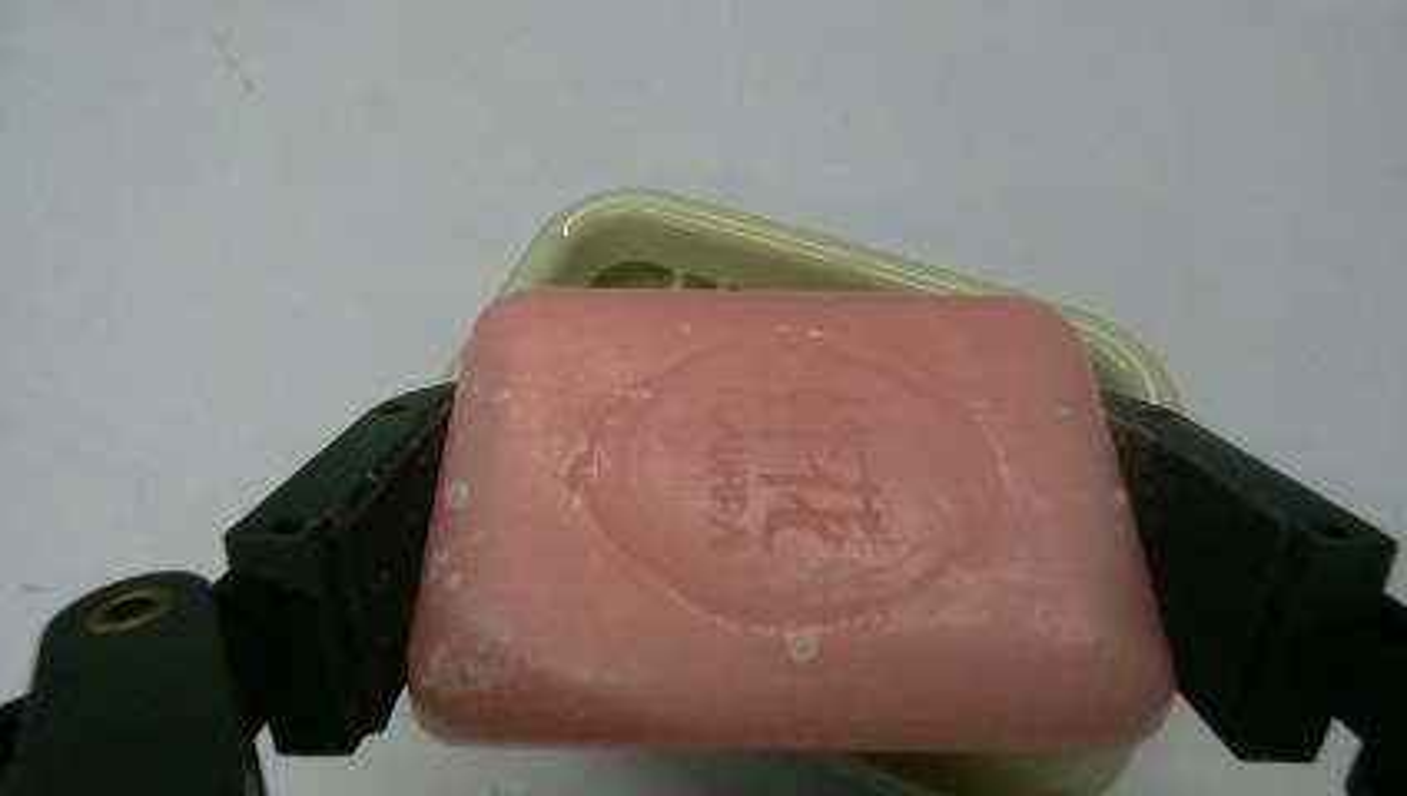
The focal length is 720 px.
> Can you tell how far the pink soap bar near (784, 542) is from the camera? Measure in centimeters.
7.1
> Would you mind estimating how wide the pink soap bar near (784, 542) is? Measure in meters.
0.049
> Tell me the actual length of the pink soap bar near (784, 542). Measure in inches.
2.9
